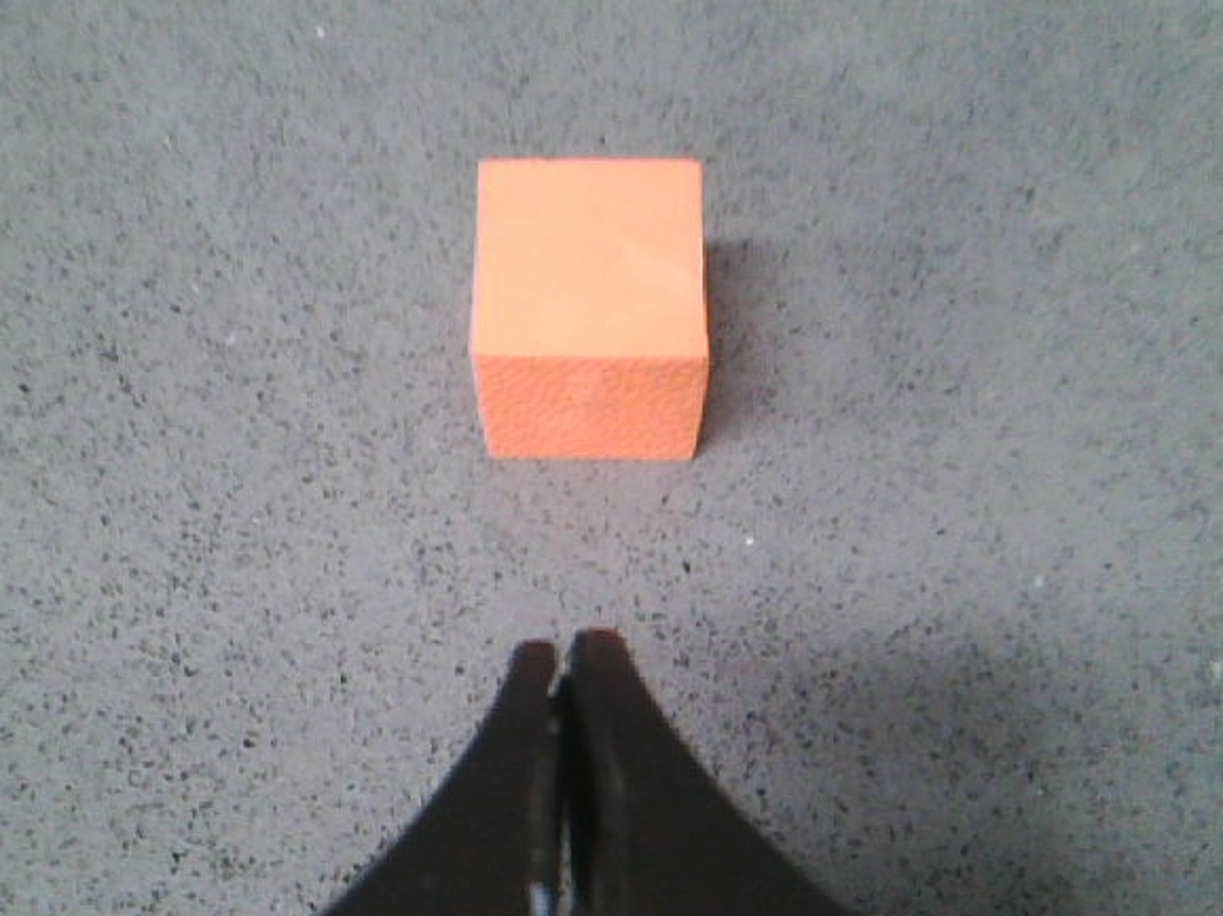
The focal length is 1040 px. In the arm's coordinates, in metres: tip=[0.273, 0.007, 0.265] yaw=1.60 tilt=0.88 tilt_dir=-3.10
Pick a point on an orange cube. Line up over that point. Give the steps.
Orange cube: at (587, 267)
Spot straight below the gripper: (605, 887)
Offset right in the image ≈ 0.000 m
Offset up in the image ≈ 0.136 m
Image right, in the arm's axes = (cos(yaw), sin(yaw)) = (cos(1.60), sin(1.60)) = (-0.029, 1.000)
Image up, in the arm's axes = (-sin(yaw), cos(yaw)) = (-1.000, -0.029)
Move = offset right · image right + offset up · image up = 0.000 · (-0.029, 1.000) + 0.136 · (-1.000, -0.029) = (-0.136, -0.004) m
New position = tip + move = (0.273, 0.007) + (-0.136, -0.004) = (0.137, 0.003) m
Length of the move = √((-0.136)² + (-0.004)²) = 0.136 m
Lined up already (within 0.02 m)? 0.136 ≥ 0.02, so no
